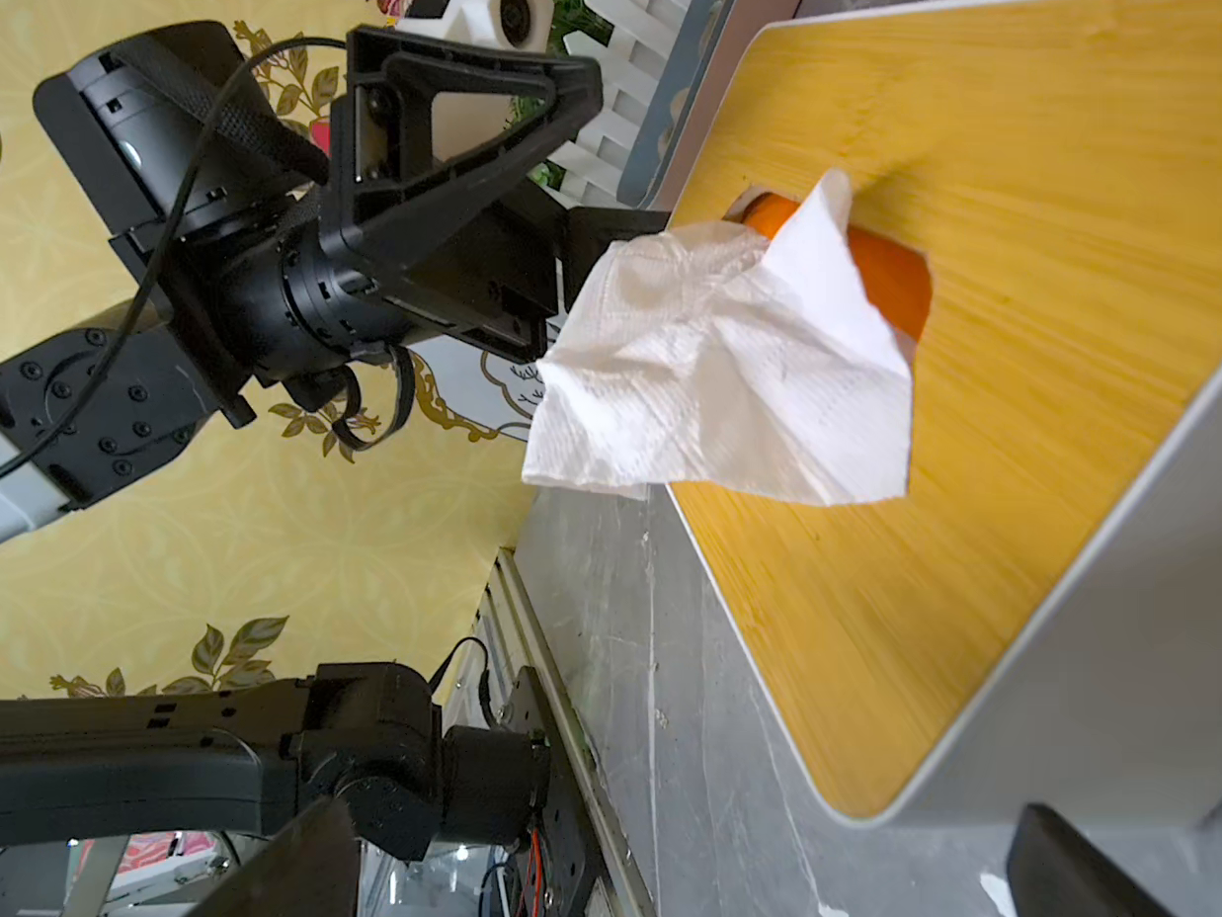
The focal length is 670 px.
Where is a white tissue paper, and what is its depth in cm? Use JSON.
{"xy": [723, 369], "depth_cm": 12.8}
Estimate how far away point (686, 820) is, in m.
0.287
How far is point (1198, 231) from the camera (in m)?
0.087
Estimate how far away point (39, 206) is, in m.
0.512
